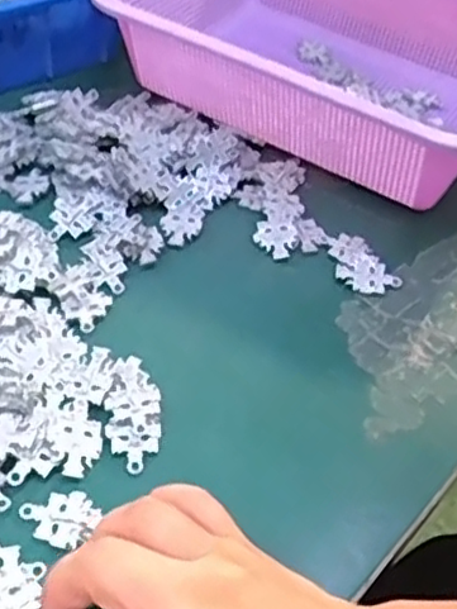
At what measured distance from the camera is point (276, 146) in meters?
0.542

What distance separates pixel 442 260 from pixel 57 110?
0.269 meters

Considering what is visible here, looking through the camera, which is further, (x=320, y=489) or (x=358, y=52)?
(x=358, y=52)

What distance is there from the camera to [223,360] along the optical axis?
1.371 ft

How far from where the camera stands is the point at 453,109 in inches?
23.55

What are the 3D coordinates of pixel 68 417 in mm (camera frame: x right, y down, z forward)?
(-75, 53, 377)

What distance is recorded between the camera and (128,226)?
1.539 feet

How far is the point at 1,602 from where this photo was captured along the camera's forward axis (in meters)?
0.318

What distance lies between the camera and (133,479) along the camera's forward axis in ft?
1.201

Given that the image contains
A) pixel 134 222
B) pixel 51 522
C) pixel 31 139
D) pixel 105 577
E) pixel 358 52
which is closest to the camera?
pixel 105 577

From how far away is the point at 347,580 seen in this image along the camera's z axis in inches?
13.54

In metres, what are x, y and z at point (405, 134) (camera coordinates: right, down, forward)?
(0.102, -0.097, 0.449)

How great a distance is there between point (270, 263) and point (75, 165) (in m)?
0.135

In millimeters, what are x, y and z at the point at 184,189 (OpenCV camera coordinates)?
(-28, -73, 499)

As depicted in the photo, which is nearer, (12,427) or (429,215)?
(12,427)

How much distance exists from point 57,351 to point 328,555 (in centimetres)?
16.5

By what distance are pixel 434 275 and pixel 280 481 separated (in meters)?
0.173

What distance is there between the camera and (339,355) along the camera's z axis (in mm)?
429

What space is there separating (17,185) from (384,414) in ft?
0.873

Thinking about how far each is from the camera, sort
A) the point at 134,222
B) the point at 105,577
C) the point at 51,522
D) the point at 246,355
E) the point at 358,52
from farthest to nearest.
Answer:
the point at 358,52
the point at 134,222
the point at 246,355
the point at 51,522
the point at 105,577

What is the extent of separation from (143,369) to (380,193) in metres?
0.214

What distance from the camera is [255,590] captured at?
0.914 ft
